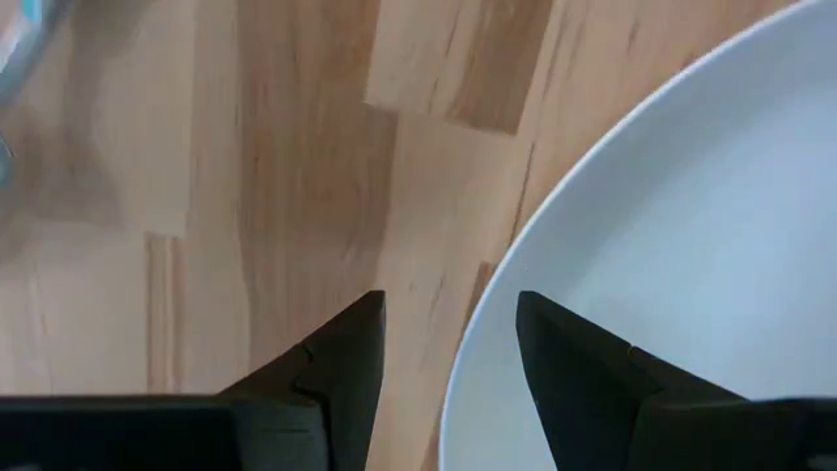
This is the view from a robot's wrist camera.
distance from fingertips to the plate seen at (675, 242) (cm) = 8
